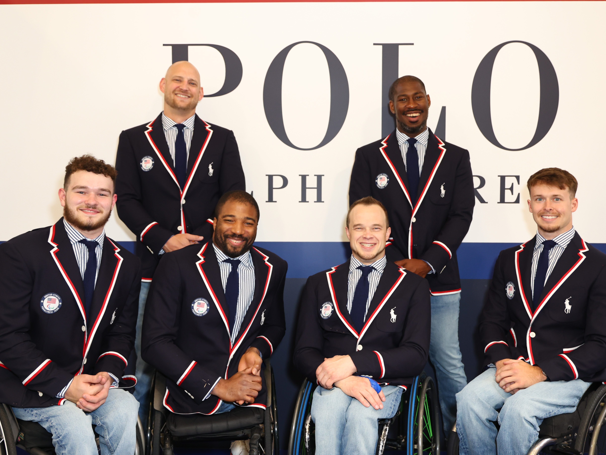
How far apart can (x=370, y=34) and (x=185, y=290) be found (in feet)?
6.59

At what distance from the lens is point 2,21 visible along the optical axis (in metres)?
3.80

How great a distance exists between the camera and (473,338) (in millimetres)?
3796

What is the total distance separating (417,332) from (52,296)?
1599 mm

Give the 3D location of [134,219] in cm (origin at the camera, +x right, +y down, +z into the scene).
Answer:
(-91, -4, 321)

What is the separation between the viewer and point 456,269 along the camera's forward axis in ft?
11.0

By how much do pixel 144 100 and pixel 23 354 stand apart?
1.92 metres

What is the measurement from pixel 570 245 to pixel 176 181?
2073 millimetres

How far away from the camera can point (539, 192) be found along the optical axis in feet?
9.26

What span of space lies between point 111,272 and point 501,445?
1.85m

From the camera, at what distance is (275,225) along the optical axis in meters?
3.81

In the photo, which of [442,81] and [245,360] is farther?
[442,81]

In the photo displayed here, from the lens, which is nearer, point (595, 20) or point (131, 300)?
point (131, 300)

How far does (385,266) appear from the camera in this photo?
9.50ft

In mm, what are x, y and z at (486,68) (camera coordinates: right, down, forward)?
(1145, -992, 3694)

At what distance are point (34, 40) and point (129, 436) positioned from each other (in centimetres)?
262

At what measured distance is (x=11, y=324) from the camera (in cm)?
239

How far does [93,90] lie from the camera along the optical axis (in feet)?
12.4

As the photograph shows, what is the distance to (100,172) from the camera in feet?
8.58

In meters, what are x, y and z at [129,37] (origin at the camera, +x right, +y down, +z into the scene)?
(-1.09, -1.20, 3.75)

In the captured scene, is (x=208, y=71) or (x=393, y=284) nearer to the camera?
(x=393, y=284)
